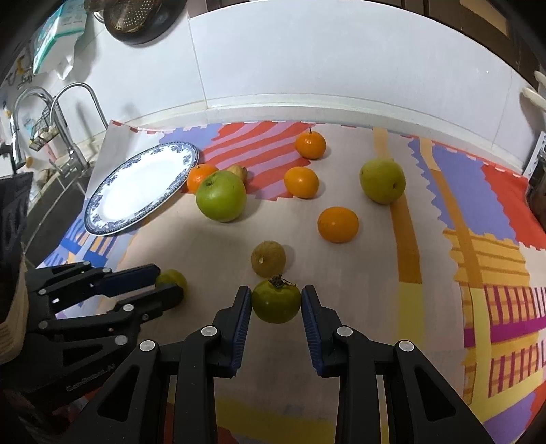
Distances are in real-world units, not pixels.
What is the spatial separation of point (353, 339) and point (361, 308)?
0.083 metres

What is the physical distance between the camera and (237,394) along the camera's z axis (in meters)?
0.112

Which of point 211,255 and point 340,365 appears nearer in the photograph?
point 340,365

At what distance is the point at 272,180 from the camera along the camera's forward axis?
0.804 feet

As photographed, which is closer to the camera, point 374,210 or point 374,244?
point 374,244

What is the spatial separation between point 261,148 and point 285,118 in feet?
0.285

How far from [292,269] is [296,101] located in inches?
11.47

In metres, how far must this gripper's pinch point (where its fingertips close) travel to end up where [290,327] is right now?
0.034

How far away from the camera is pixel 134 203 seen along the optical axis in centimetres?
24.7

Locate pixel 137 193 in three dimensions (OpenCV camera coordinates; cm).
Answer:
(-20.9, -6.2, 26.2)

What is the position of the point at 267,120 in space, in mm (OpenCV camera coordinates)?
(-15, -205, 336)

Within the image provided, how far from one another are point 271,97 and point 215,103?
4.49 inches

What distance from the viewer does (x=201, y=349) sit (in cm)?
6.5

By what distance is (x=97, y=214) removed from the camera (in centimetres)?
23.7

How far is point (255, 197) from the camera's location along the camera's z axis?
22.8 centimetres

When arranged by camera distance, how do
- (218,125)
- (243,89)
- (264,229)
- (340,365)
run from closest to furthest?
(340,365) < (264,229) < (243,89) < (218,125)

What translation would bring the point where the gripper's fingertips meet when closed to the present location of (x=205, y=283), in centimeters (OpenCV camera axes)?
(-6.1, 0.5, 4.0)

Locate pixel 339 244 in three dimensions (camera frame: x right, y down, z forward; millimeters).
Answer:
(56, 9, 181)

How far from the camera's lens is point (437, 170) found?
242 mm

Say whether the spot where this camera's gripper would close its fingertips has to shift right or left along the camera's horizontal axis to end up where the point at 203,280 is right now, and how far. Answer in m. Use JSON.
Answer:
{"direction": "left", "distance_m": 0.064}

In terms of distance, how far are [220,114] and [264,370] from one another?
0.403 meters

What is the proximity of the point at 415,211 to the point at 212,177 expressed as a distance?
8.57 inches

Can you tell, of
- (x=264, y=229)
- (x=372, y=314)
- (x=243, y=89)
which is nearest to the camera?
(x=372, y=314)

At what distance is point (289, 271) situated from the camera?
0.171 metres

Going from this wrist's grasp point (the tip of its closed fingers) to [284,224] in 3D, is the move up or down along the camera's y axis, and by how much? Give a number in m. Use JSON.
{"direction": "up", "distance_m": 0.047}

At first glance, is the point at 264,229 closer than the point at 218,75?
Yes

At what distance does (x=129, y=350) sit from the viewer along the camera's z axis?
2.87 inches
